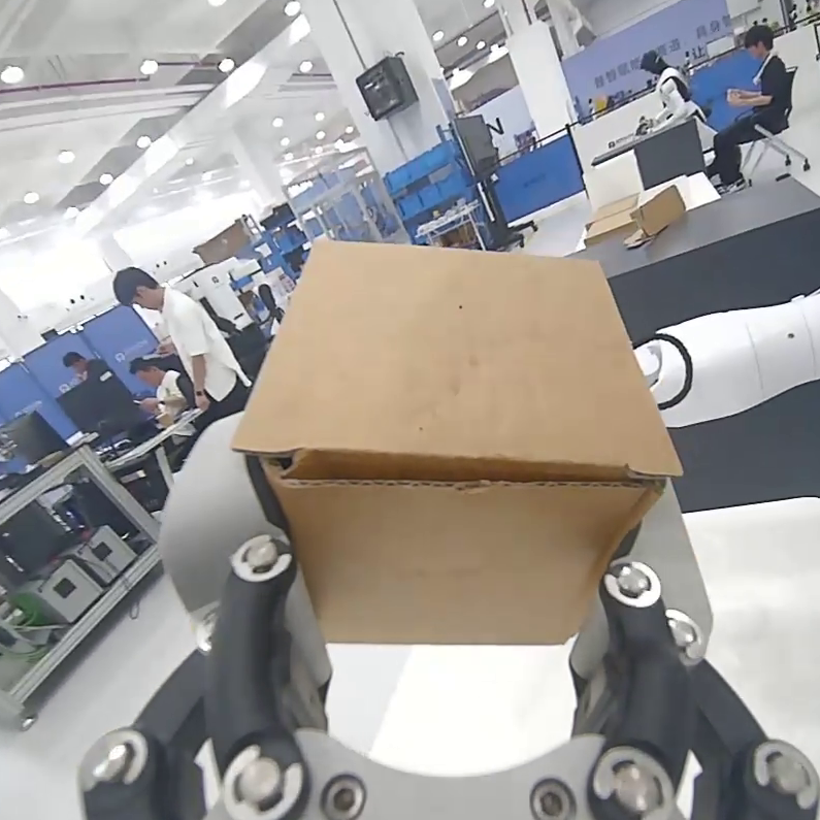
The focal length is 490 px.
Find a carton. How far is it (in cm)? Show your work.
Location: (452, 422)
Opposite edges: (234, 437), (677, 458)
Apparent span = √((677 − 234)² + (458 − 437)²) = 443 px
Actual span ≈ 8.5 cm
Depth = focal length × actual span ÷ apparent span = 490 × 8.5 ÷ 443 = 9.4 cm
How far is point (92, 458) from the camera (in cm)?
277.6
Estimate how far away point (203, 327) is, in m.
2.910
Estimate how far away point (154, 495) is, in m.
3.112
